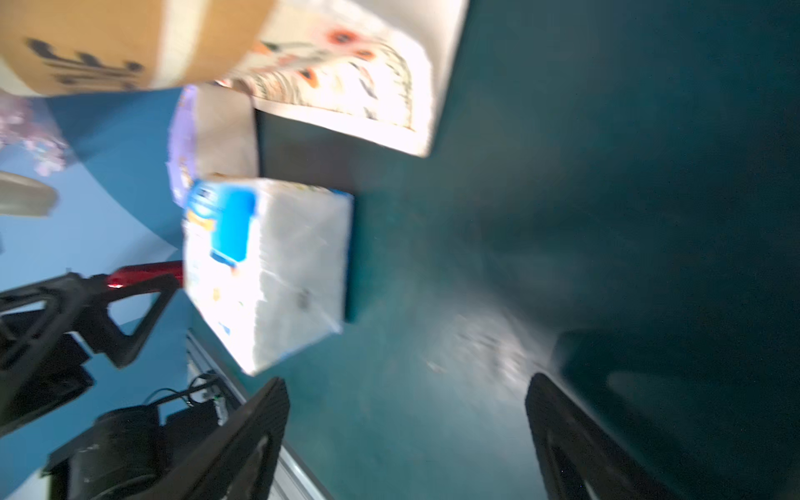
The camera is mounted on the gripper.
Must the jaws be moved left so they line up with the inner purple pack? Yes or no? Yes.
What's the approach-axis offset to the inner purple pack from the fingertips, in inches? 8.1 inches.
To aim straight at the inner purple pack, how far up or down in the end effector's frame should the gripper travel, in inches? Up 1.0 inches.
